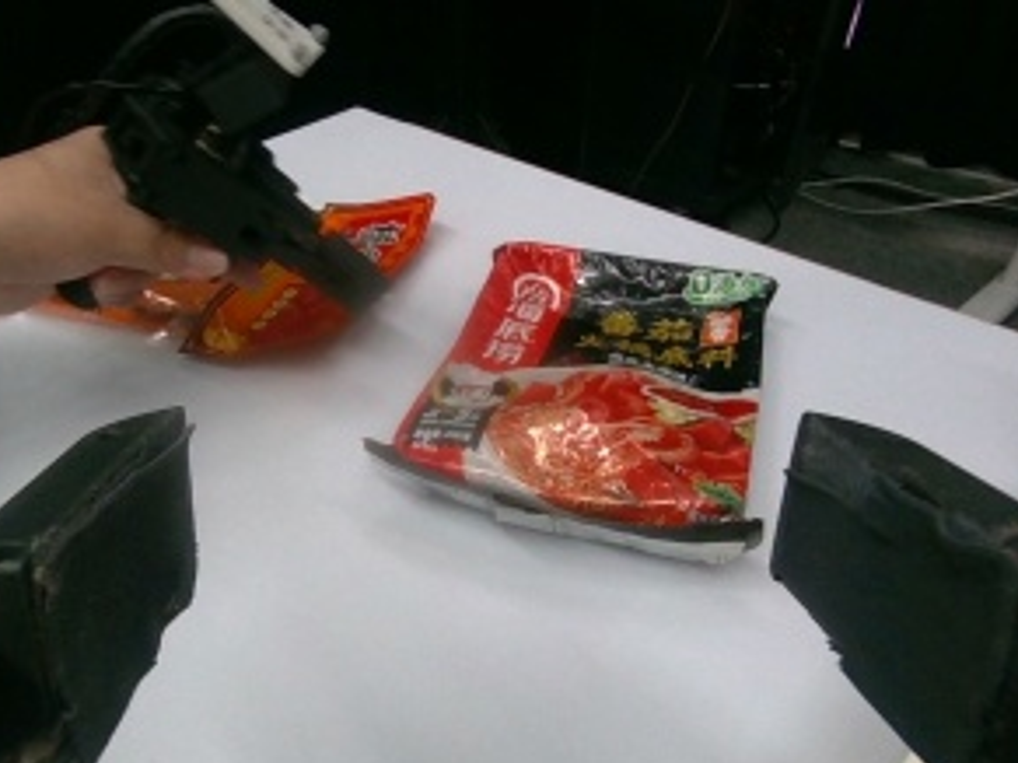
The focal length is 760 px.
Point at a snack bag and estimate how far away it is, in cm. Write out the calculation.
Position in the image: (575, 428)
Edges: (435, 375), (753, 421)
Apparent size = √((753 − 435)² + (421 − 375)²) = 321 px
Real size ≈ 13.7 cm
Depth = focal length × real size ÷ apparent size = 760 × 13.7 ÷ 321 = 32.4 cm
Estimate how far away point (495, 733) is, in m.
0.250
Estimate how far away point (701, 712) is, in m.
0.250
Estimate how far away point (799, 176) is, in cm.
167.3
